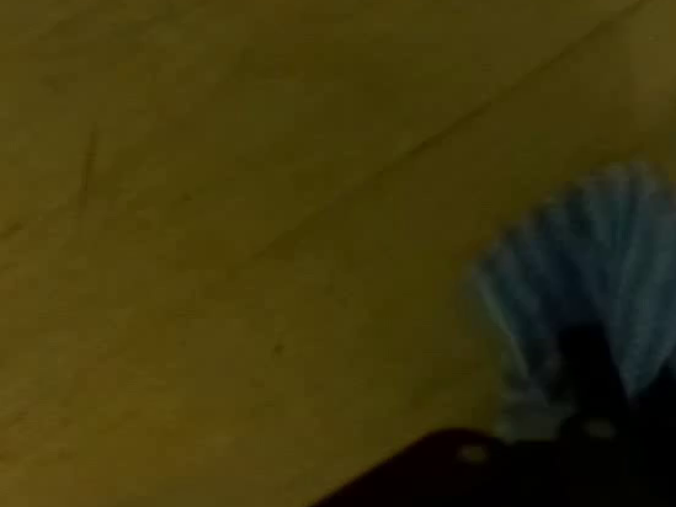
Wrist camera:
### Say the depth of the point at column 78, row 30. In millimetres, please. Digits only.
125

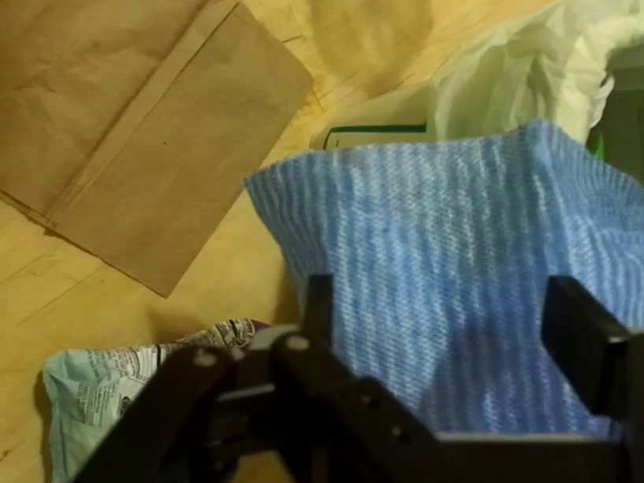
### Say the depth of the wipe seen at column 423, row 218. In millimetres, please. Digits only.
182

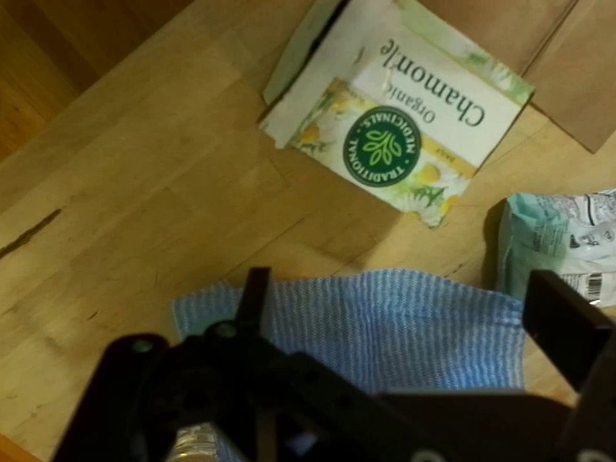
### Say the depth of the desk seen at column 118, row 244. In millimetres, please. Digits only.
301

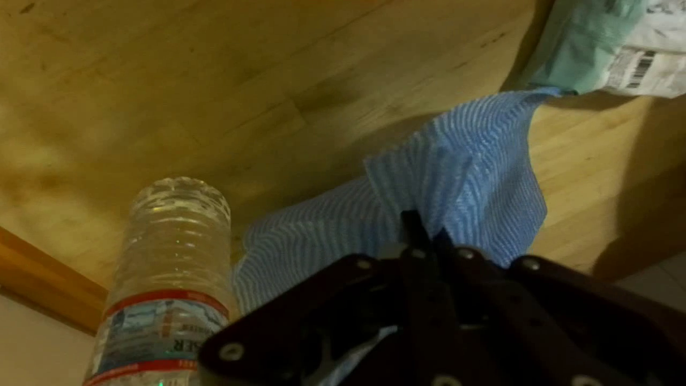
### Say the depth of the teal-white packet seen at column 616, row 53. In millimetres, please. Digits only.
224

